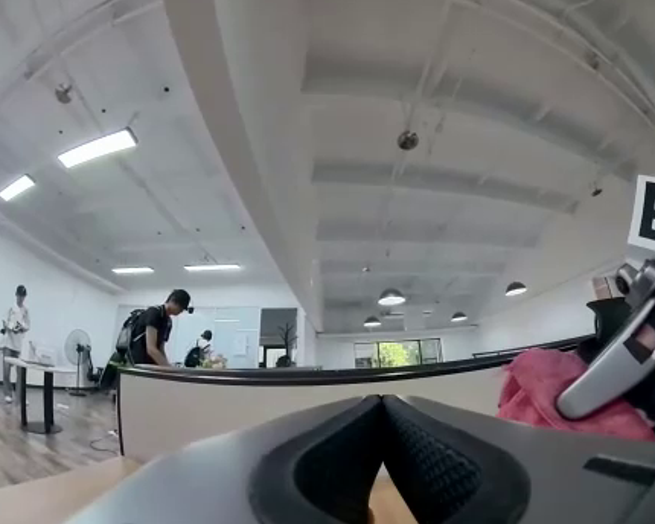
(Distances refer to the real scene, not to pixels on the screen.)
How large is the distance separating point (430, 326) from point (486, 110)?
5.103m

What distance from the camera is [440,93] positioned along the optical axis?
201.0cm

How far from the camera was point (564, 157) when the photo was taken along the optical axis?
218.3 cm

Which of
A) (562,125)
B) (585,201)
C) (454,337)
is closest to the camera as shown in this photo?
(562,125)

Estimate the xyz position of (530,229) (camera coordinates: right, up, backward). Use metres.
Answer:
(4.336, 0.838, -3.787)

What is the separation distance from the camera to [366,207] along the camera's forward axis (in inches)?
147.61

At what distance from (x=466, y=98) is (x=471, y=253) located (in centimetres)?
357.4

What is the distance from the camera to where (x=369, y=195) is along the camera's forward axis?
3503 mm

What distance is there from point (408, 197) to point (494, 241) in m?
2.471

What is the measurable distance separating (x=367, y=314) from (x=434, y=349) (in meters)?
2.029

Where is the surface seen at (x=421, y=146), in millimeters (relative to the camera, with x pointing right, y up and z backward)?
(1158, 1541, -2704)

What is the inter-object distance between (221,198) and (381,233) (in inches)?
110.57

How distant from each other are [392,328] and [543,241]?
14.593 ft

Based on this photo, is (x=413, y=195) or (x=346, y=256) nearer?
(x=413, y=195)

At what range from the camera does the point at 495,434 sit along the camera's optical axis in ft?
0.159

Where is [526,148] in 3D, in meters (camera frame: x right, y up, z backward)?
(2.633, 1.687, -2.303)

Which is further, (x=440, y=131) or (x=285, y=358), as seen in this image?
(x=285, y=358)

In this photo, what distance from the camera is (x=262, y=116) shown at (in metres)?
1.353

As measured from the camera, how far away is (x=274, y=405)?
0.485 m

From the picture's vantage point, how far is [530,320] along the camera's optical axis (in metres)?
3.948

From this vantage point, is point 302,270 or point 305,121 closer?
point 305,121

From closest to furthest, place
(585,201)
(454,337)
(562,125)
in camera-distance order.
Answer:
(562,125) < (585,201) < (454,337)

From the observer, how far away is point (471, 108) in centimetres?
204.0
